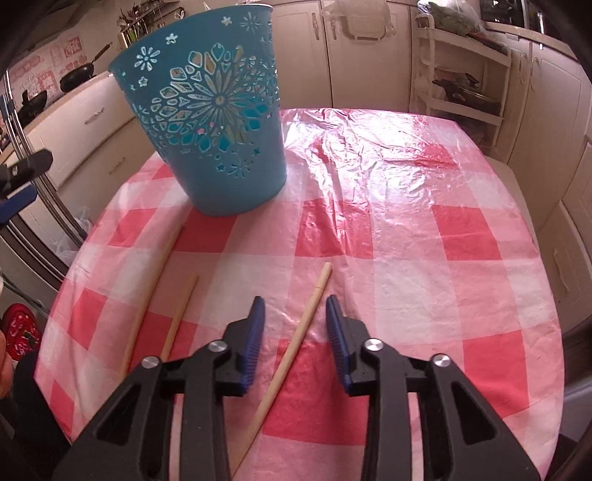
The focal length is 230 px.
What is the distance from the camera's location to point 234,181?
0.163 meters

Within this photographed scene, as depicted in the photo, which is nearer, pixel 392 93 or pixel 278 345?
pixel 278 345

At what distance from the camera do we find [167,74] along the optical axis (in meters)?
0.082

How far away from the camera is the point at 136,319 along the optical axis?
0.438ft

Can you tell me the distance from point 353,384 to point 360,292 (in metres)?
0.072

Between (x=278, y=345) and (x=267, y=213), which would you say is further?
(x=267, y=213)

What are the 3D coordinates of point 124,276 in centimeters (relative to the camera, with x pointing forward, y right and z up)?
(16.5, -15.9, -2.7)

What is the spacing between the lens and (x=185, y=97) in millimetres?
98

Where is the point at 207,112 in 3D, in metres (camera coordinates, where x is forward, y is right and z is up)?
(0.111, -0.053, 0.081)

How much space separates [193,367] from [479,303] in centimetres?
16.0

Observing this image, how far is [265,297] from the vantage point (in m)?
0.139

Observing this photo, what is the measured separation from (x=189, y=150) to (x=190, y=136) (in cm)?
1.1

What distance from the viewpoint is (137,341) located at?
12.7 centimetres

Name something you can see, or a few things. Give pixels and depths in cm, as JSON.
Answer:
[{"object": "plastic tablecloth", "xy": [370, 147], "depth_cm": 22.6}]

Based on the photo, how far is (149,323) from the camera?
135 millimetres

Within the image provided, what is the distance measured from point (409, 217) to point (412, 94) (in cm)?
97.9

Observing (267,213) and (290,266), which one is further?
(267,213)

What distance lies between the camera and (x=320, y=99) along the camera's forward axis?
0.913m
